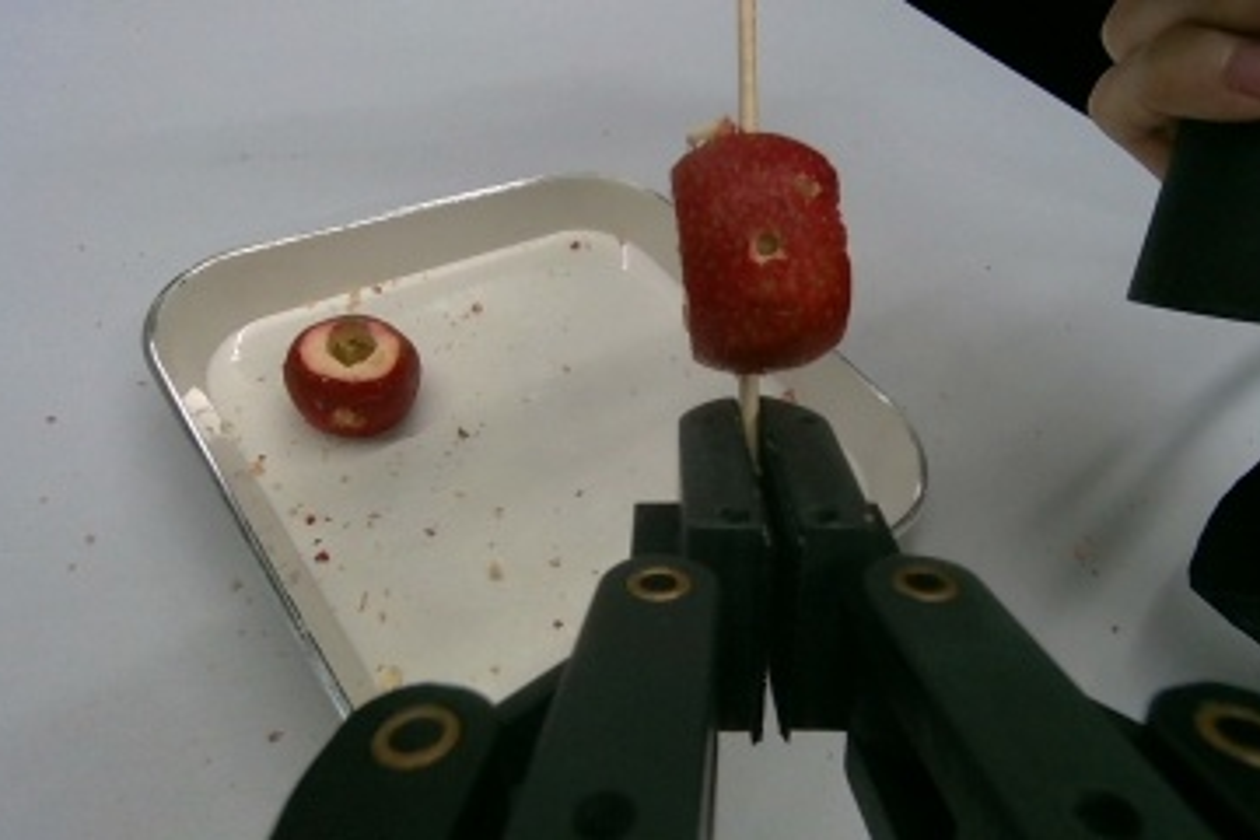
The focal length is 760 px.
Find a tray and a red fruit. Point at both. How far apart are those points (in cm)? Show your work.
Tray: pixel (439, 533), depth ≈ 16.8 cm
Red fruit: pixel (351, 372), depth ≈ 16.9 cm
Gap in the image plane ≈ 4.1 cm
Depth gap = 16.9 - 16.8 = 0.1 cm
Total distance = sqrt(gap in the image plane^2 + depth gap^2) = sqrt(4.1^2 + 0.1^2) = 4.1 cm
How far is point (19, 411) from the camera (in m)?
0.167
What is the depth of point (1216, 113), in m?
0.129
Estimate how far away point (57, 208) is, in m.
0.208
